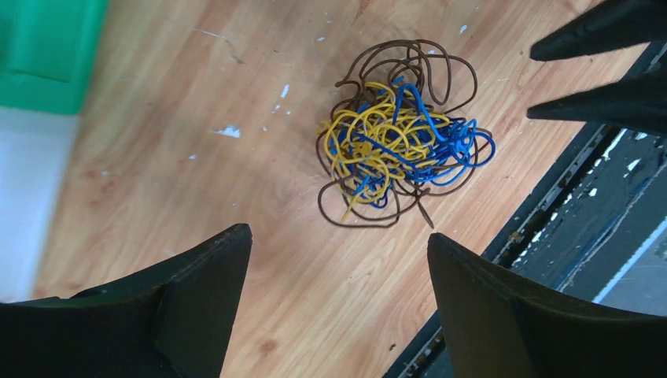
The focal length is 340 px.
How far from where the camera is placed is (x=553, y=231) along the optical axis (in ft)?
1.01

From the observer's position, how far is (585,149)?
289mm

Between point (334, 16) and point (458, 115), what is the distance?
4.32 inches

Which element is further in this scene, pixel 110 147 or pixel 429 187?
pixel 429 187

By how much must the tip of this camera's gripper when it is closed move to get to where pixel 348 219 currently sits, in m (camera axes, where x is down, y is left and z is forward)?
(0.001, -0.008, 0.102)

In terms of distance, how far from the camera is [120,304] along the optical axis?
0.206 feet

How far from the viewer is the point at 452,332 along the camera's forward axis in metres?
0.11

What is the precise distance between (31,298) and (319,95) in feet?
0.74

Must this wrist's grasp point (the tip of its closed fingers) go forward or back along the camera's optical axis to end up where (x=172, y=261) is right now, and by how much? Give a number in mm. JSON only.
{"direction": "back", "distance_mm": 50}

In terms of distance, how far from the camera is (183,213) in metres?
0.22

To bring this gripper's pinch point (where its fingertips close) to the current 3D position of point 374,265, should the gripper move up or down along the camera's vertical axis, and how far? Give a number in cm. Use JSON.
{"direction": "down", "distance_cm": 4.0}

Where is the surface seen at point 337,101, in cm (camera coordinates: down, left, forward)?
(-5.9, 0.1, 22.1)

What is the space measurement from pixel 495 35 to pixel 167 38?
0.21m

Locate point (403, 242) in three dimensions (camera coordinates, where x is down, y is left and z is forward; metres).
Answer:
(0.040, -0.051, 0.270)

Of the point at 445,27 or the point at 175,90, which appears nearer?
the point at 175,90

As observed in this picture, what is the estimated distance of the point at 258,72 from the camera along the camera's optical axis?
20.4 centimetres

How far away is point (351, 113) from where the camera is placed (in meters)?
0.20

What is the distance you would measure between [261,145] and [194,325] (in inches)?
5.58

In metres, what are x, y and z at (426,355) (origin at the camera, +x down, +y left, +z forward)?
(0.159, -0.085, 0.329)

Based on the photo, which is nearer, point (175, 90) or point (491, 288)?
point (491, 288)

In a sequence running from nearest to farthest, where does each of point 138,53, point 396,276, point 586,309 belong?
point 586,309
point 138,53
point 396,276

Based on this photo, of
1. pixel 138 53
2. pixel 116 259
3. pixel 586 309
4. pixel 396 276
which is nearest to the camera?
pixel 586 309

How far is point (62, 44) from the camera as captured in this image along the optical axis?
146 mm

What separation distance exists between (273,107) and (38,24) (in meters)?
0.11

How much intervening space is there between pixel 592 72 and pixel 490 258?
0.17 m

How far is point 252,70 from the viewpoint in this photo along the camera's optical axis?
20.3 centimetres

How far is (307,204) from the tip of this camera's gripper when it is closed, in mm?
93
